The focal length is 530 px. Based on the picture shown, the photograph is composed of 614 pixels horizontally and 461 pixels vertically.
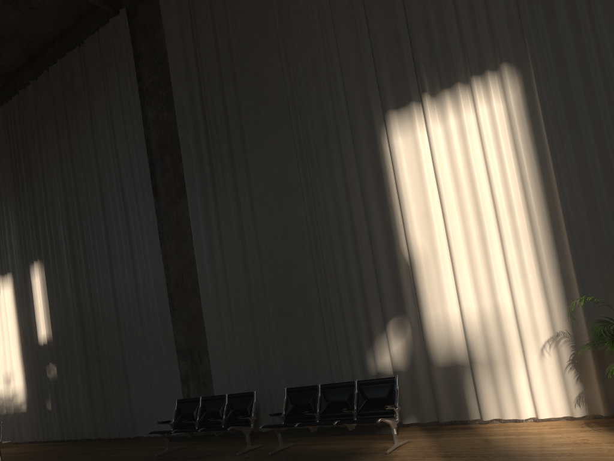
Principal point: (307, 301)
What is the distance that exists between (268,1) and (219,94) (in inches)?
66.0

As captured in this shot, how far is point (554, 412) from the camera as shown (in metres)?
6.31

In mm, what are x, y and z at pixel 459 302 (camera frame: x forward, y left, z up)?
(6970, -2010, -5)

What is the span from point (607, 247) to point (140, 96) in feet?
29.6

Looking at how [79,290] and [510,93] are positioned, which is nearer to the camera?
[510,93]

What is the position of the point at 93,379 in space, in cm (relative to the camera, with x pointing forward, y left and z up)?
(1162, 471, -170)

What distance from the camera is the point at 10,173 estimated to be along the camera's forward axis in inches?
525

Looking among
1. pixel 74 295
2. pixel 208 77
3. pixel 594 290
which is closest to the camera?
pixel 594 290

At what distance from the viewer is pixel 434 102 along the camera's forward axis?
23.3 ft

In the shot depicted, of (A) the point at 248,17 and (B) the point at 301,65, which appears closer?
(B) the point at 301,65

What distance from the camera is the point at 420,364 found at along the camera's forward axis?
728cm

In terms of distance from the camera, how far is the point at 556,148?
624 centimetres

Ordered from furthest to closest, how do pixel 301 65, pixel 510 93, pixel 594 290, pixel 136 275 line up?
pixel 136 275 → pixel 301 65 → pixel 510 93 → pixel 594 290

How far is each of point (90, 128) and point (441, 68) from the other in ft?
25.6

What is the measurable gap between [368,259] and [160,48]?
6307 millimetres

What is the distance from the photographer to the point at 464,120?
22.3 feet

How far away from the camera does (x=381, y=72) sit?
24.4ft

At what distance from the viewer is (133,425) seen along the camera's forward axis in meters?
10.9

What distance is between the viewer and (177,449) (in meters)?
8.93

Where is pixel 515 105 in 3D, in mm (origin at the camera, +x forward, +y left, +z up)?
(6459, -2554, 2398)

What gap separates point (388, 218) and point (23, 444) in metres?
11.7

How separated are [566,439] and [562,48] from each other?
4446mm
